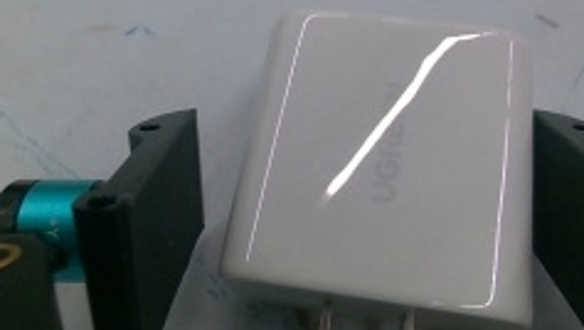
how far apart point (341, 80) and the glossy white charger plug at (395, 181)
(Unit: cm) 1.8
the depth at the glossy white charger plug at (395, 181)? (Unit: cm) 7.5
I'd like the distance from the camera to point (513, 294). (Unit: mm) 71
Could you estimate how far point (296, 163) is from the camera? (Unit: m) 0.077
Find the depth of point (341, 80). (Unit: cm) 8.1
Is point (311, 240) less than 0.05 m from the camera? No.
